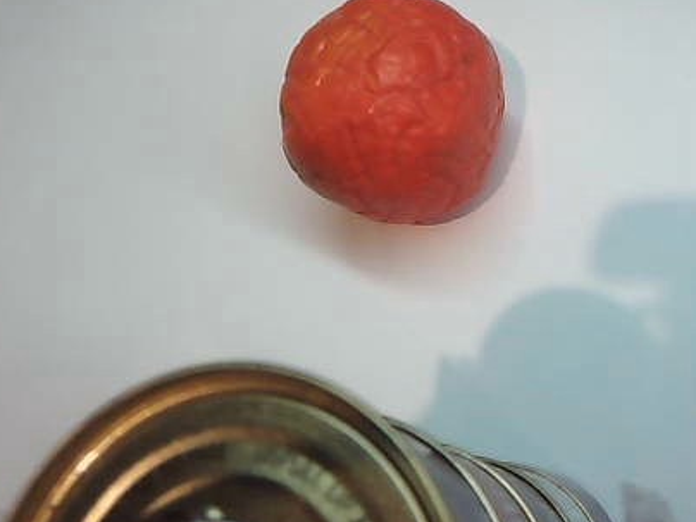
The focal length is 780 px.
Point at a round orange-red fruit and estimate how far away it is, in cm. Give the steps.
Position in the image: (391, 105)
Edge pixels: (279, 101), (505, 110)
Apparent size = √((505 - 279)² + (110 - 101)²) = 226 px
Real size ≈ 7.0 cm
Depth = focal length × real size / apparent size = 780 × 7.0 / 226 = 24.2 cm
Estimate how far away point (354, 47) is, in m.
0.23
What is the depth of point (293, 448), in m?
0.08
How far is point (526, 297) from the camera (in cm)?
26.0
